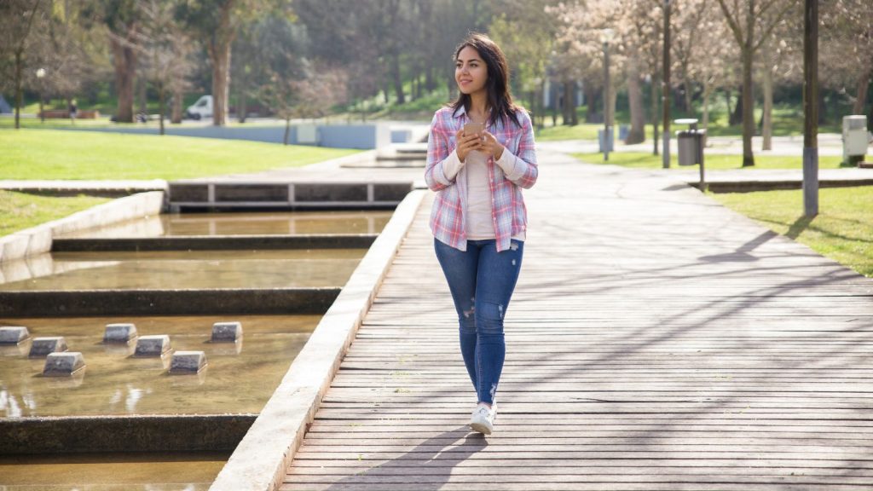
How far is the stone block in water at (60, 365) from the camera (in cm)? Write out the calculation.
Opposite edges: (44, 364), (84, 364)
Physical span ≈ 33.6 cm
Apparent span = 84 - 44 = 40 px
Focal length ≈ 1070 px
Distance from the camera = focal length × physical span / apparent span = 1070 × 33.6 / 40 = 898.8 cm
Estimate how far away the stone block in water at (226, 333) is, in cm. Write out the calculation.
Opposite edges: (211, 332), (242, 331)
Physical span ≈ 30.0 cm
Apparent span = √((242 - 211)² + (332 - 331)²) = 31 px
Distance from the camera = focal length × physical span / apparent span = 1070 × 30.0 / 31 = 1035.5 cm
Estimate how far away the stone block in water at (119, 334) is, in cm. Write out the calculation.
Opposite edges: (103, 333), (136, 333)
Physical span ≈ 31.7 cm
Apparent span = 136 - 103 = 33 px
Distance from the camera = focal length × physical span / apparent span = 1070 × 31.7 / 33 = 1027.8 cm
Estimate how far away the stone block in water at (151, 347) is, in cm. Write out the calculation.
Opposite edges: (134, 346), (169, 345)
Physical span ≈ 31.8 cm
Apparent span = √((169 - 134)² + (346 - 345)²) = 35 px
Distance from the camera = focal length × physical span / apparent span = 1070 × 31.8 / 35 = 972.2 cm
